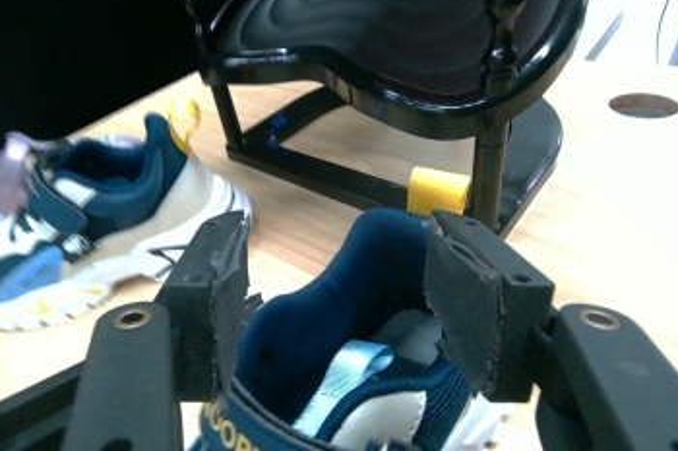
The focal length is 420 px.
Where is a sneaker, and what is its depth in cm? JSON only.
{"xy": [121, 202], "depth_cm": 25.8}
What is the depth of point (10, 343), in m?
0.28
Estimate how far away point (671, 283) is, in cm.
22.7
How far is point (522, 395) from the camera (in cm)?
7.5
